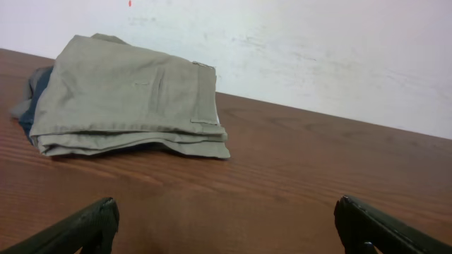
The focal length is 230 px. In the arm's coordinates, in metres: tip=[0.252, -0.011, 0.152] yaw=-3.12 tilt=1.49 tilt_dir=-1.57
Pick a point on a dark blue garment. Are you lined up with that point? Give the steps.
Dark blue garment: pixel (27, 117)
Where the gripper would land, going straight down: below the image
Gap right in the image: about -0.253 m
Gap up in the image: about 0.211 m
Image right, in the arm's axes = (cos(yaw), sin(yaw)) = (cos(-3.12), sin(-3.12)) = (-1.000, -0.022)
Image up, in the arm's axes = (-sin(yaw), cos(yaw)) = (0.022, -1.000)
Move = gap right * image right + gap up * image up = -0.253 * (-1.000, -0.022) + 0.211 * (0.022, -1.000) = (0.258, -0.205) m
Goal = tip + move = (0.252, -0.011) + (0.258, -0.205) = (0.510, -0.216) m
Distance to move = sqrt(0.258^2 + (-0.205)^2) = 0.330 m
Lined up (within 0.02 m)? 0.330 >= 0.02, so no
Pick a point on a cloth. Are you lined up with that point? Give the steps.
Cloth: pixel (128, 97)
Where the gripper would land, going straight down: below the image
Gap right in the image: about -0.130 m
Gap up in the image: about 0.249 m
Image right, in the arm's axes = (cos(yaw), sin(yaw)) = (cos(-3.12), sin(-3.12)) = (-1.000, -0.022)
Image up, in the arm's axes = (-sin(yaw), cos(yaw)) = (0.022, -1.000)
Move = gap right * image right + gap up * image up = -0.130 * (-1.000, -0.022) + 0.249 * (0.022, -1.000) = (0.135, -0.246) m
Goal = tip + move = (0.252, -0.011) + (0.135, -0.246) = (0.387, -0.257) m
Distance to move = sqrt(0.135^2 + (-0.246)^2) = 0.281 m
Lined up (within 0.02 m)? 0.281 >= 0.02, so no
